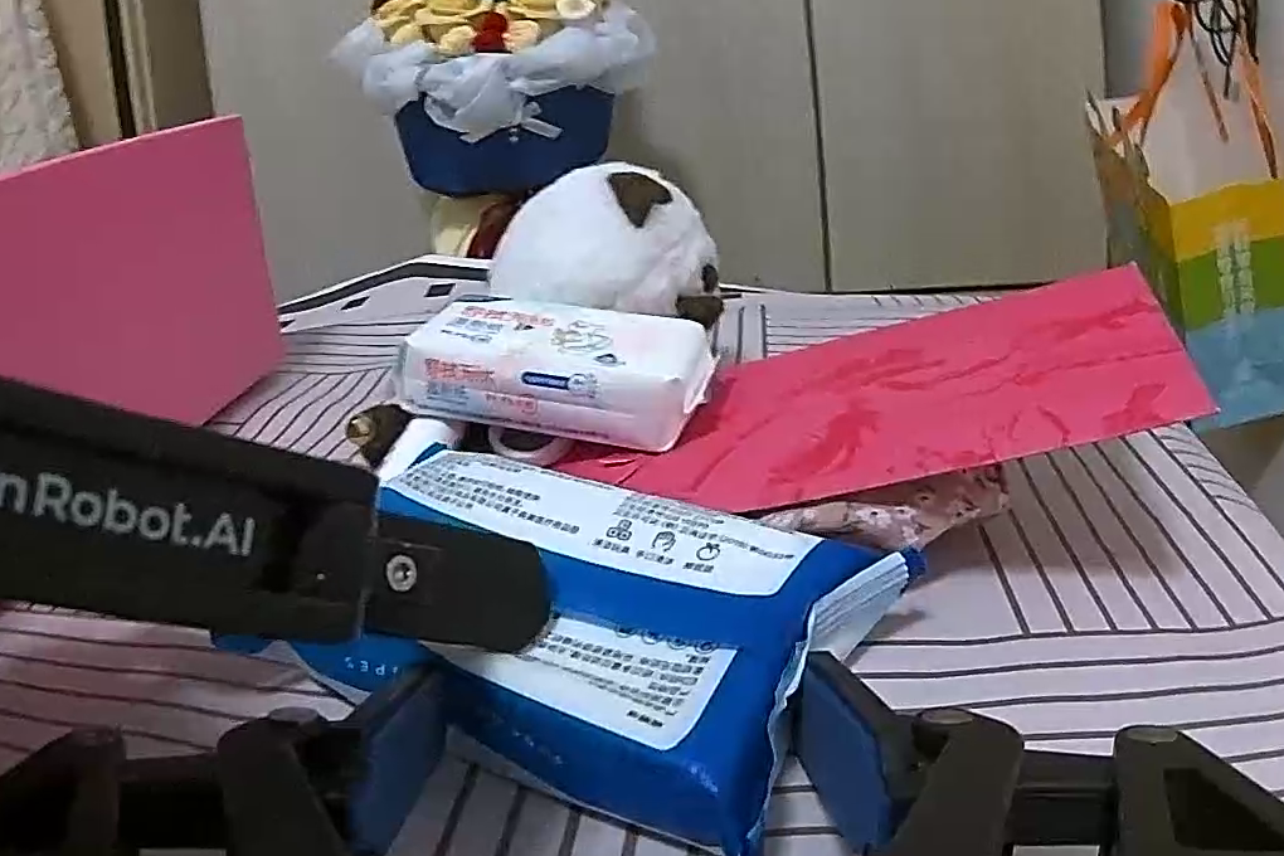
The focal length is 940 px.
**Who's farther from the camera here, the red envelope at (x=1070, y=363) or the white plush toy at (x=608, y=238)? Format: JSON**
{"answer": "white plush toy"}

**Along the viewing direction, how far away is the pink box at (x=112, y=272)? (in centimeters) Format: JSON**
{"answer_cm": 28}

**Report the depth value at the white wipes pack at (x=553, y=369). (in centimeters) Format: JSON**
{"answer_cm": 24}

**how far is the blue wipes pack at (x=643, y=709) from the pink box at (x=112, y=272) in real life
(in centimeters) Format: JSON**
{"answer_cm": 24}

